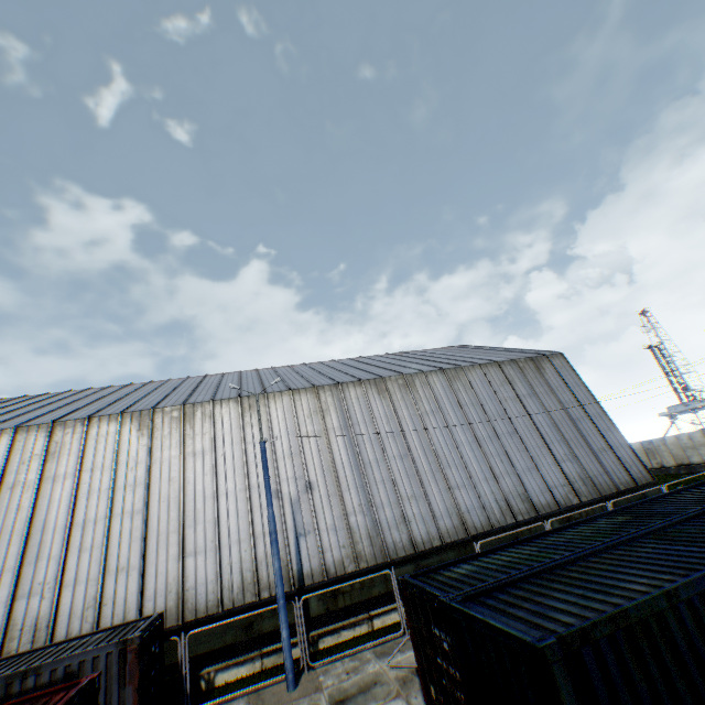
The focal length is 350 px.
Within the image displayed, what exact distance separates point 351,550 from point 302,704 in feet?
20.7

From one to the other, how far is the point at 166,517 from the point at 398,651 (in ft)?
35.6

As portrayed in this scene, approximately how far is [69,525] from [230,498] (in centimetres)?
639

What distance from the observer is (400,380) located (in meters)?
22.4

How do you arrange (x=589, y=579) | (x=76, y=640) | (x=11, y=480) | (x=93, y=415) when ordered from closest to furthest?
(x=589, y=579), (x=76, y=640), (x=11, y=480), (x=93, y=415)

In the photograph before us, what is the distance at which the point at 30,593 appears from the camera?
13406 mm

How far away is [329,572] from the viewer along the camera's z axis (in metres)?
15.5

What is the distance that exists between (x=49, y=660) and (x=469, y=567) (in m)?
10.7

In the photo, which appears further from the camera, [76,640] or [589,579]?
[76,640]

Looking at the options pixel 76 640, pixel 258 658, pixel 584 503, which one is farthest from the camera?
pixel 584 503

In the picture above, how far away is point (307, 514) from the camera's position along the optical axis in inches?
658

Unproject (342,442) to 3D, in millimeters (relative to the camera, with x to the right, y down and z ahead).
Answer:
(-571, 4895, 19219)

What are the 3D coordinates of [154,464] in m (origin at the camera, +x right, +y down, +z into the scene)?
(-9.48, 5.36, 16.91)

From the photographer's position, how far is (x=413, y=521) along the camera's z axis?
17.4 meters

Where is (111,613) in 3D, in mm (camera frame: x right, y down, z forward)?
(-9197, 9954, 13469)

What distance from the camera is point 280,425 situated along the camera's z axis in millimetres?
19172

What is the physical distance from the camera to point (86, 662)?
29.2 feet

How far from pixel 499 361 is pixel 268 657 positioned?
20.8 meters

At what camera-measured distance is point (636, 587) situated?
5.58 metres

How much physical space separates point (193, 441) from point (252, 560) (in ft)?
21.0

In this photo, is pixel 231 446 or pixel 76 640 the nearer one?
pixel 76 640

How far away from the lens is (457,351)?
32656mm

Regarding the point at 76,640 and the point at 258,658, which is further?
the point at 258,658
